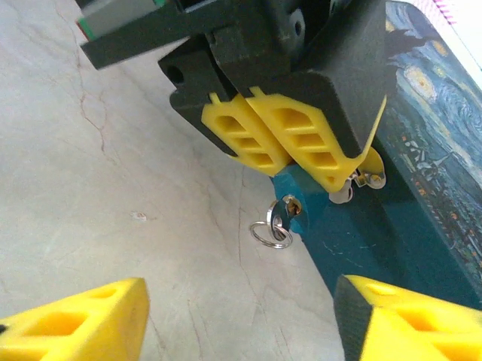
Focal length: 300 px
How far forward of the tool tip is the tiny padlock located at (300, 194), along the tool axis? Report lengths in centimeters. 3.0 centimeters
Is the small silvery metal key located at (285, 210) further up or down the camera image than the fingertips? Up
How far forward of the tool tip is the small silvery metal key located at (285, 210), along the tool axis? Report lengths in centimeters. 3.3 centimeters
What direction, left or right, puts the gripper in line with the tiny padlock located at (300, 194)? Right
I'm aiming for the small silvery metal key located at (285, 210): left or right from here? Right
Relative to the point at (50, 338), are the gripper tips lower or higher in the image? Higher
